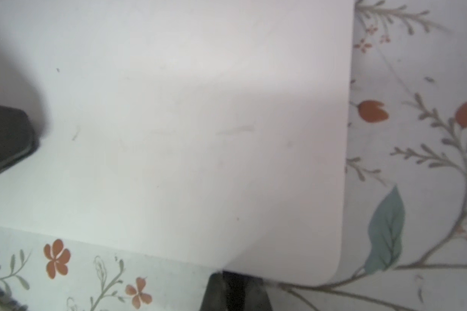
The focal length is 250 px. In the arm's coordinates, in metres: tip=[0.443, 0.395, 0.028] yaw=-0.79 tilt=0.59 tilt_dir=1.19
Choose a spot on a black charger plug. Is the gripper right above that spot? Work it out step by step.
Black charger plug: at (234, 298)
Going straight down, the gripper lands at: (237, 290)
Offset right in the image ≈ -0.001 m
Offset up in the image ≈ -0.003 m
Image right, in the arm's axes = (cos(yaw), sin(yaw)) = (cos(-0.79), sin(-0.79)) = (0.704, -0.710)
Image up, in the arm's axes = (-sin(yaw), cos(yaw)) = (0.710, 0.704)
Move = offset right · image right + offset up · image up = -0.001 · (0.704, -0.710) + (-0.003) · (0.710, 0.704) = (-0.003, -0.001) m
New position = tip + move = (0.443, 0.395) + (-0.003, -0.001) = (0.440, 0.394) m
Length of the move = √((-0.003)² + (-0.001)²) = 0.003 m
Lined up (within 0.02 m)? 0.003 < 0.02, so yes
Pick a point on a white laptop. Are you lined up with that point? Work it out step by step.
White laptop: at (151, 80)
Going straight down, the gripper lands at: (237, 290)
Offset right in the image ≈ -0.026 m
Offset up in the image ≈ 0.071 m
Image right, in the arm's axes = (cos(yaw), sin(yaw)) = (cos(-0.79), sin(-0.79)) = (0.704, -0.710)
Image up, in the arm's axes = (-sin(yaw), cos(yaw)) = (0.710, 0.704)
Move = offset right · image right + offset up · image up = -0.026 · (0.704, -0.710) + 0.071 · (0.710, 0.704) = (0.032, 0.068) m
New position = tip + move = (0.443, 0.395) + (0.032, 0.068) = (0.475, 0.463) m
Length of the move = √(0.032² + 0.068²) = 0.075 m
Lined up (within 0.02 m)? 0.075 ≥ 0.02, so no
